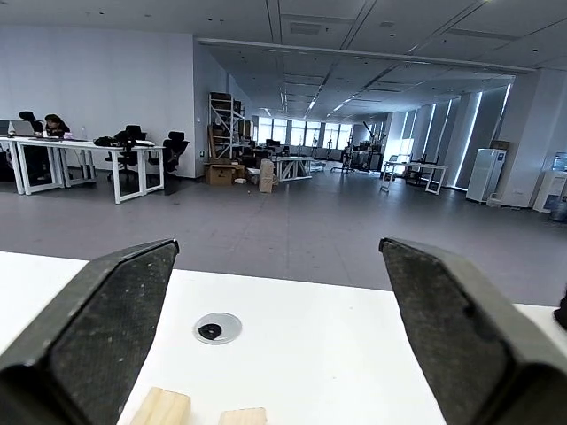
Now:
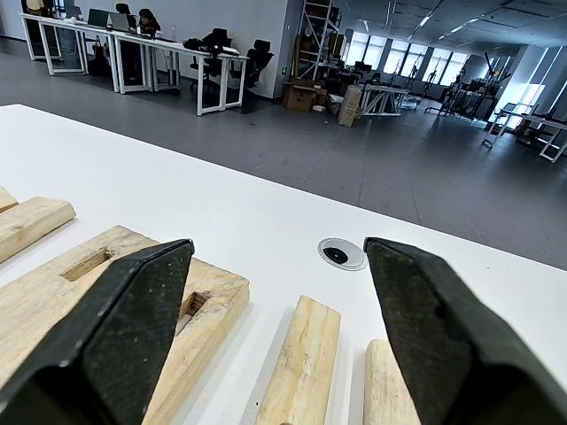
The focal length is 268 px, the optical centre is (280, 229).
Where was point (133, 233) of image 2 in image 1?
out of view
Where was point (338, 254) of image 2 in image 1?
[213, 329]
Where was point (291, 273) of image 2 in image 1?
[158, 362]
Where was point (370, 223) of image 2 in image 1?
[252, 290]
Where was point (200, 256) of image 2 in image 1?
hidden
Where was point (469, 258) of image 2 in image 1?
[334, 303]
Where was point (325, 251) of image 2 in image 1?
[200, 329]
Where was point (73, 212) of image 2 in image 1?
out of view
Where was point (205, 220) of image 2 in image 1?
hidden
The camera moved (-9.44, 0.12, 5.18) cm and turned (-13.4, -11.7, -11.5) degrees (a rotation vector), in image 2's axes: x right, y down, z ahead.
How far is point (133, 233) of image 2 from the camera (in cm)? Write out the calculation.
Same point in image 1: out of view, so can't triangulate
Estimated depth: about 24.5 cm
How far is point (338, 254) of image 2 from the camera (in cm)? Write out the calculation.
Same point in image 1: (213, 329)
Lens distortion: small
Without the rotation = (213, 329) rotated by (13.4, 11.7, 11.5) degrees = (260, 252)
Disparity in x = 260 - 338 = -78 px
Pixels from centre = 260 - 280 = -20 px
Depth = (focal length * move right - pixels from centre * move ahead) / disparity = (268 * (-9.44) - (-20) * 5.18) / (-78) = (-2529.92 - (-103.6)) / (-78) = -2426.32 / (-78) = 31.1 cm
